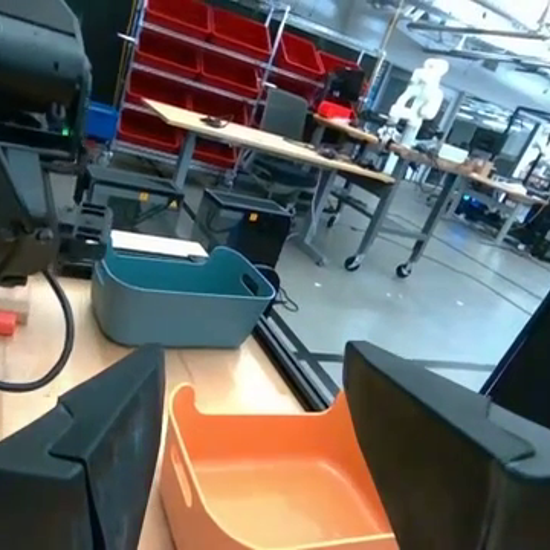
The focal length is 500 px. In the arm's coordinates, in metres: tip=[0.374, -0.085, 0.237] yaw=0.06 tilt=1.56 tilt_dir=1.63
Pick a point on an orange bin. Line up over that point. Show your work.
Orange bin: at (268, 486)
Where the gripper would land: below the picture
Offset right in the picture ≈ 0.102 m
Offset up in the picture ≈ 0.221 m
Picture right, in the arm's axes = (cos(yaw), sin(yaw)) = (cos(0.06), sin(0.06)) = (0.998, 0.060)
Picture up, in the arm's axes = (-sin(yaw), cos(yaw)) = (-0.060, 0.998)
Move = offset right × picture right + offset up × picture up = 0.102 × (0.998, 0.060) + 0.221 × (-0.060, 0.998) = (0.089, 0.227) m
Target = tip + move = (0.374, -0.085) + (0.089, 0.227) = (0.463, 0.142) m
Length of the move = √(0.089² + 0.227²) = 0.244 m
Lined up already (within 0.02 m)? 0.244 ≥ 0.02, so no
